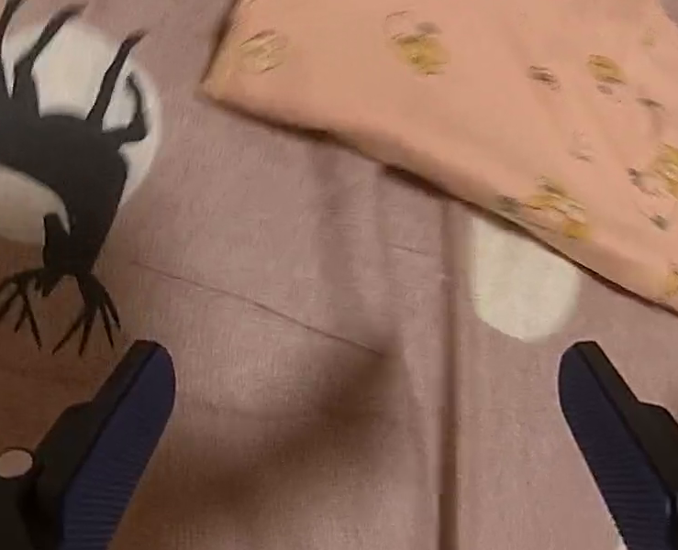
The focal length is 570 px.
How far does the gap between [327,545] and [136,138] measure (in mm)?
136

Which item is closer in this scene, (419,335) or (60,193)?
(60,193)

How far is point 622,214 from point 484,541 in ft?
0.517

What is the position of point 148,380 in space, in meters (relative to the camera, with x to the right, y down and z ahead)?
(-0.037, 0.021, 0.103)

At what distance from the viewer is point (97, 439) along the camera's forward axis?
83mm

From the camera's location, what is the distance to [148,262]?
0.501ft

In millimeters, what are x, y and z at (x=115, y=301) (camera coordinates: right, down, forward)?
(-62, 9, 147)

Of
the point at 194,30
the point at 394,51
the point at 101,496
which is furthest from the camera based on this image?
the point at 394,51

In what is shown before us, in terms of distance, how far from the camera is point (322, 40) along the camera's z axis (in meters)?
0.180

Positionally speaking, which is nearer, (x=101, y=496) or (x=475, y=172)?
(x=101, y=496)

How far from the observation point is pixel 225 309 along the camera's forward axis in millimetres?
157

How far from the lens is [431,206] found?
195 mm

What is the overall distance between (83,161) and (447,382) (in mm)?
136

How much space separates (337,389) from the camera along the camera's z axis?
169 millimetres

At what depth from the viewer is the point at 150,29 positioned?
0.538ft

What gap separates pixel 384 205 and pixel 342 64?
2.02 inches

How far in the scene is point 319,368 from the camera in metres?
0.168
